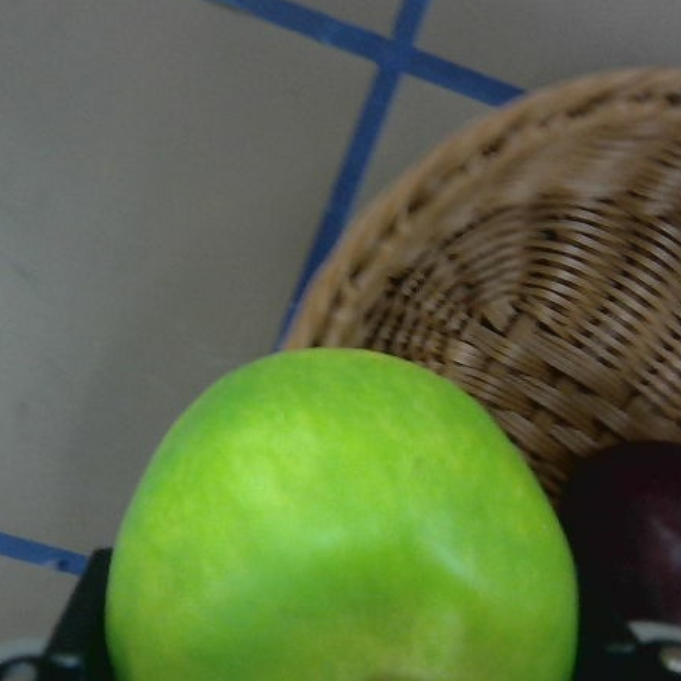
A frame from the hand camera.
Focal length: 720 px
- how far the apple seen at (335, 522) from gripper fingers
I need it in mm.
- Around 30 mm.
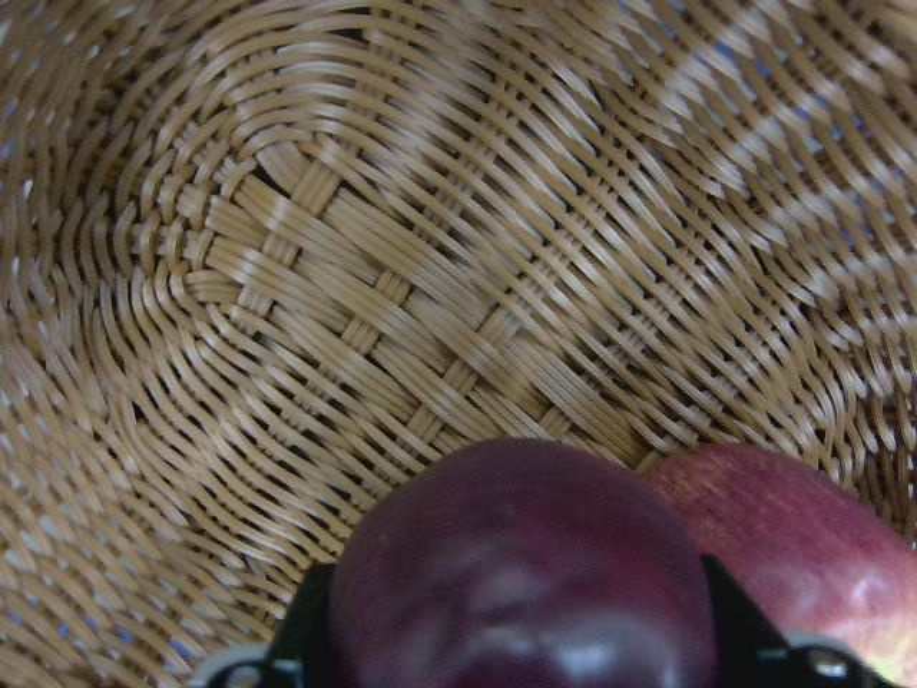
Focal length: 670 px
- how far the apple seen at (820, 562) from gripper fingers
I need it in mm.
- Around 71 mm.
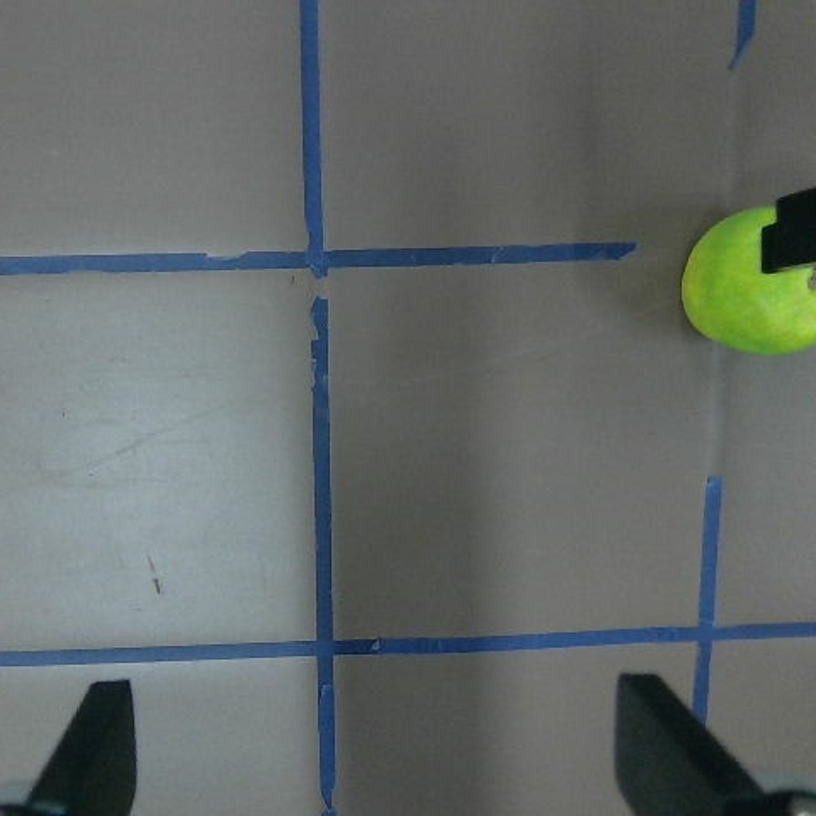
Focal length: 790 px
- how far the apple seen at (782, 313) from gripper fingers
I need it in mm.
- Around 348 mm.
